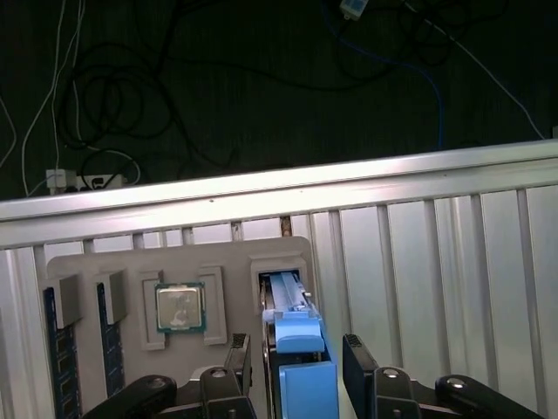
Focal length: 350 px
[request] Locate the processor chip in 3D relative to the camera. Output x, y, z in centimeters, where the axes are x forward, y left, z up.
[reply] (25.9, 7.4, -7.0)
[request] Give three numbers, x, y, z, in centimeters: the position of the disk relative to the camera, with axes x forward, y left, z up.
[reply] (16.5, -0.6, -4.4)
